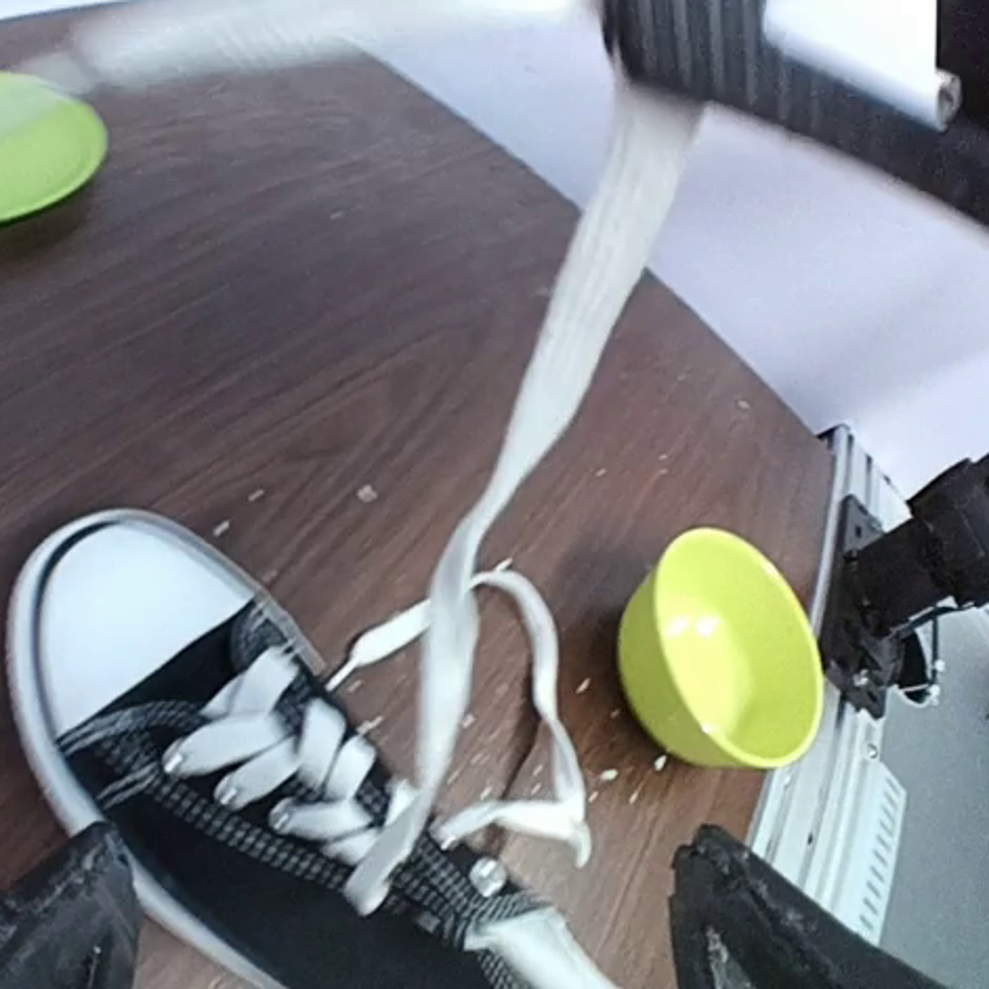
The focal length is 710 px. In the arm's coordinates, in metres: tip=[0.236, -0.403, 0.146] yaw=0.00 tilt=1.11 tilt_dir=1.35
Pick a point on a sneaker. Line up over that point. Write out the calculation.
Sneaker: at (181, 721)
Going straight down, the gripper lands at: (251, 905)
Offset right in the picture: about -0.026 m
Offset up in the picture: about 0.046 m
Picture right, in the arm's axes = (cos(yaw), sin(yaw)) = (cos(0.00), sin(0.00)) = (1.000, 0.000)
Picture up, in the arm's axes = (-sin(yaw), cos(yaw)) = (0.000, 1.000)
Move = offset right * picture right + offset up * picture up = -0.026 * (1.000, 0.000) + 0.046 * (0.000, 1.000) = (-0.026, 0.046) m
Target = tip + move = (0.236, -0.403) + (-0.026, 0.046) = (0.210, -0.357) m
Length of the move = sqrt((-0.026)^2 + 0.046^2) = 0.053 m
Lined up to begin with (within 0.02 m)? 0.053 >= 0.02, so no
